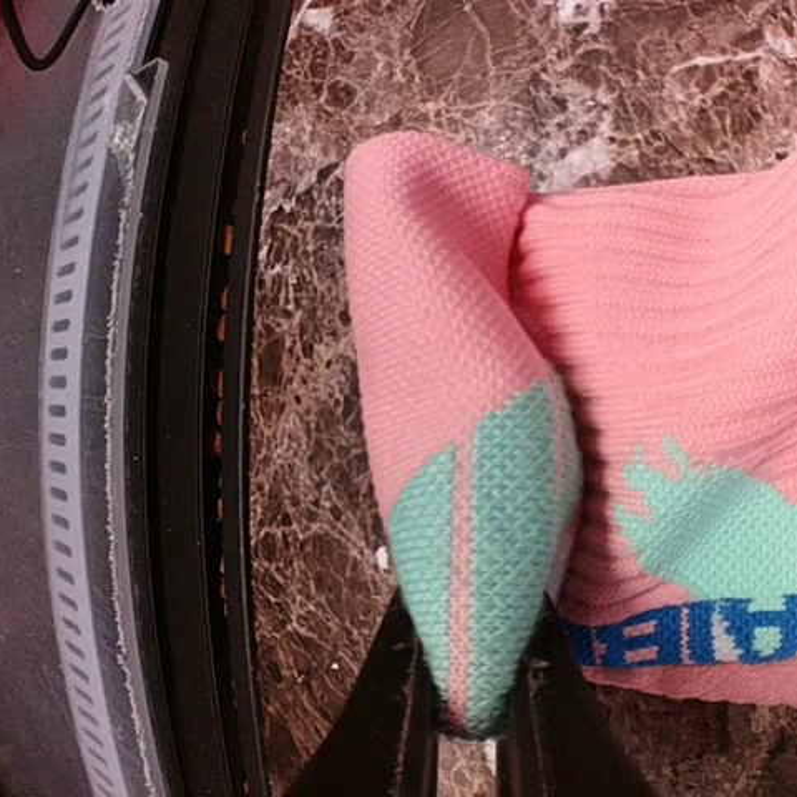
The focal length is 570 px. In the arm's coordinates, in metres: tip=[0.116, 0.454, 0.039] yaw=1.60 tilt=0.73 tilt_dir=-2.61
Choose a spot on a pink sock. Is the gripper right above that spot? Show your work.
Pink sock: at (743, 332)
Spot straight below the gripper: (526, 557)
Offset right in the image ≈ 0.038 m
Offset up in the image ≈ 0.039 m
Image right, in the arm's axes = (cos(yaw), sin(yaw)) = (cos(1.60), sin(1.60)) = (-0.029, 1.000)
Image up, in the arm's axes = (-sin(yaw), cos(yaw)) = (-1.000, -0.029)
Move = offset right × image right + offset up × image up = 0.038 × (-0.029, 1.000) + 0.039 × (-1.000, -0.029) = (-0.040, 0.037) m
Goal = tip + move = (0.116, 0.454) + (-0.040, 0.037) = (0.076, 0.491) m
Distance to move = √((-0.040)² + 0.037²) = 0.054 m
Lined up (within 0.02 m)? 0.054 ≥ 0.02, so no
